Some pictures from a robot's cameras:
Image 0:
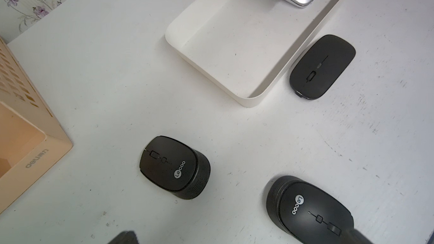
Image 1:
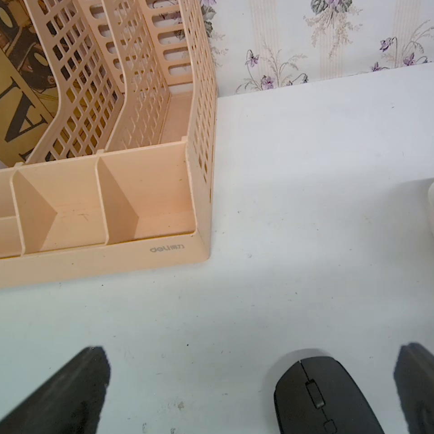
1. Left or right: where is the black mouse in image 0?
right
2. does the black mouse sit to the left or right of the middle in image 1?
right
